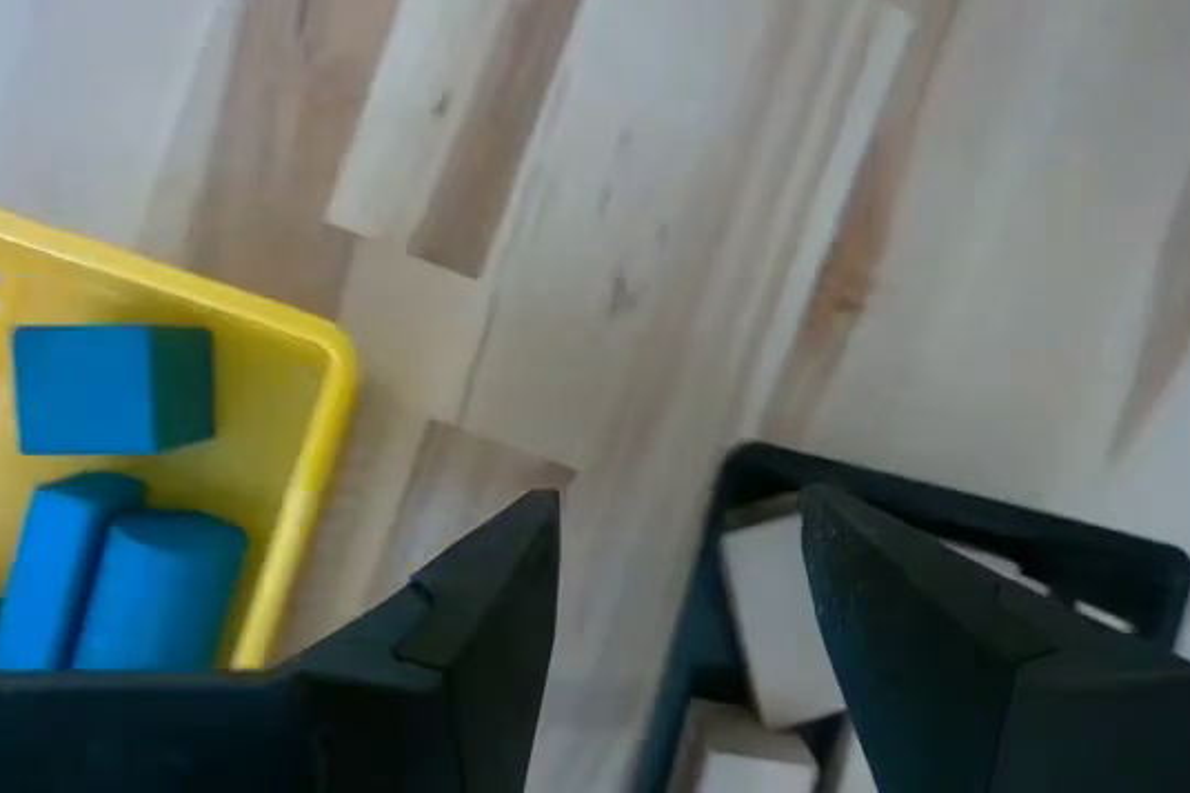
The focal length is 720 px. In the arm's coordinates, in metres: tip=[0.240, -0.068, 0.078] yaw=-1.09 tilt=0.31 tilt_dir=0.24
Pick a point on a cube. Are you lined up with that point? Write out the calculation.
Cube: pixel (114, 380)
Spot straight below the gripper: (636, 450)
Offset right in the image ≈ -0.121 m
Offset up in the image ≈ 0.020 m
Image right, in the arm's axes = (cos(yaw), sin(yaw)) = (cos(-1.09), sin(-1.09)) = (0.462, -0.887)
Image up, in the arm's axes = (-sin(yaw), cos(yaw)) = (0.887, 0.462)
Move = offset right · image right + offset up · image up = -0.121 · (0.462, -0.887) + 0.020 · (0.887, 0.462) = (-0.038, 0.117) m
New position = tip + move = (0.240, -0.068) + (-0.038, 0.117) = (0.202, 0.049) m
Distance to move = √((-0.038)² + 0.117²) = 0.123 m
Lined up (within 0.02 m)? 0.123 ≥ 0.02, so no
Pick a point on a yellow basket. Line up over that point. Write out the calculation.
Yellow basket: pixel (5, 272)
Spot straight below the gripper: (636, 450)
Offset right in the image ≈ -0.162 m
Offset up in the image ≈ 0.048 m
Image right, in the arm's axes = (cos(yaw), sin(yaw)) = (cos(-1.09), sin(-1.09)) = (0.462, -0.887)
Image up, in the arm's axes = (-sin(yaw), cos(yaw)) = (0.887, 0.462)
Move = offset right · image right + offset up · image up = -0.162 · (0.462, -0.887) + 0.048 · (0.887, 0.462) = (-0.032, 0.166) m
New position = tip + move = (0.240, -0.068) + (-0.032, 0.166) = (0.208, 0.098) m
Distance to move = √((-0.032)² + 0.166²) = 0.169 m
Lined up already (within 0.02 m)? 0.169 ≥ 0.02, so no
